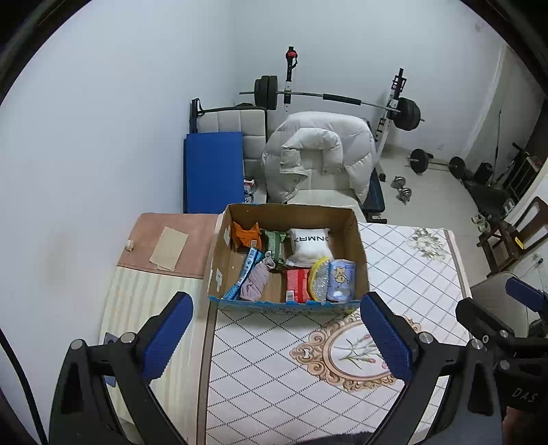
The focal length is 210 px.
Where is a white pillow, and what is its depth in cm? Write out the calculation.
Pixel: (309, 245)
Edges: (309, 229), (309, 267)
Apparent size = 267 − 229 = 38 px
True size ≈ 9.9 cm
Depth = focal length × true size / apparent size = 210 × 9.9 / 38 = 54.7 cm
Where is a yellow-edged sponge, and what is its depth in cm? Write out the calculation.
Pixel: (316, 281)
Edges: (307, 277), (328, 281)
Apparent size = √((328 − 307)² + (281 − 277)²) = 21 px
True size ≈ 5.0 cm
Depth = focal length × true size / apparent size = 210 × 5.0 / 21 = 50.0 cm
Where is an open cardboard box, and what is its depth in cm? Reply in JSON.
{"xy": [359, 253], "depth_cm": 47.3}
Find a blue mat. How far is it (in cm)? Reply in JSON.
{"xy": [212, 171], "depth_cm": 96.6}
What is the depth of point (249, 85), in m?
1.621
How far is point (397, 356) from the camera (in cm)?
6.7
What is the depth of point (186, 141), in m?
0.910
